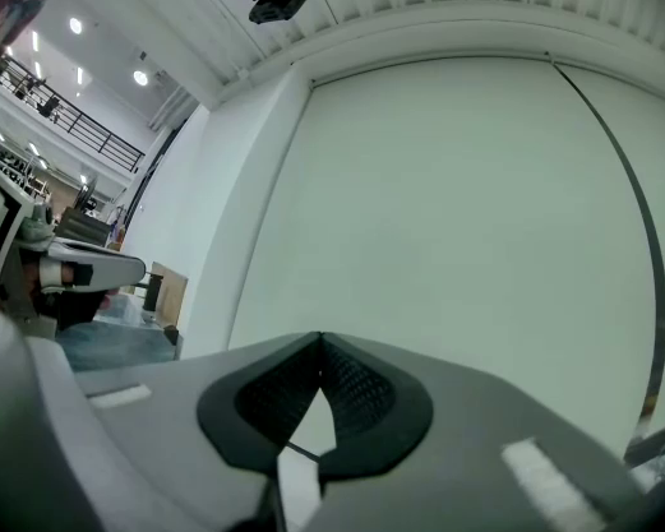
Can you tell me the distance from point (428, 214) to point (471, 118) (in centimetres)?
54.5

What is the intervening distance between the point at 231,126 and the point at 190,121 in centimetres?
193.7

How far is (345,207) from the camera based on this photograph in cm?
73.3

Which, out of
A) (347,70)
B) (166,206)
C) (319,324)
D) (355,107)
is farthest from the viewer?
(166,206)

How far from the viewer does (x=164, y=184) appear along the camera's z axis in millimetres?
1402

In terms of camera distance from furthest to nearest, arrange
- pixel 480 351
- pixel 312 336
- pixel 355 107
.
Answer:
pixel 355 107, pixel 480 351, pixel 312 336

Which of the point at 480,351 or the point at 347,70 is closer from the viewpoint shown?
the point at 480,351

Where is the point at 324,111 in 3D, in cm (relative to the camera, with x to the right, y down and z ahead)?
(-3.7, -95.5, 97.1)

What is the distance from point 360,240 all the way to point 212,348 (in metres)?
0.782

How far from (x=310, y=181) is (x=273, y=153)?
13.19 inches

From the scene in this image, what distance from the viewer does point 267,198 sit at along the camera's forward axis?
0.931 meters

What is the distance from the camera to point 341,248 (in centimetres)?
69.7

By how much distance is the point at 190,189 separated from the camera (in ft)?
3.293

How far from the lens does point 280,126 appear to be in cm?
93.6

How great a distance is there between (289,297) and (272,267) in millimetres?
163

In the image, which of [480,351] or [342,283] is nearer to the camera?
[480,351]

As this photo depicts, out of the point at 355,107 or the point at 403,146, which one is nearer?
the point at 403,146

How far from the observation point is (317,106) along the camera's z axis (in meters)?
1.022

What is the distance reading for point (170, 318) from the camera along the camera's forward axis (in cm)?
69.0

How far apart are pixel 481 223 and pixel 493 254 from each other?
10.4 centimetres

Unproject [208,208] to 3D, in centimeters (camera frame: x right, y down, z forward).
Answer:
(-61.3, -27.2, 81.7)

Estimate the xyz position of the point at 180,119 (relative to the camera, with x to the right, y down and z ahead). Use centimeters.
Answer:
(-430.8, -403.6, 355.9)

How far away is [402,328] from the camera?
0.556 meters
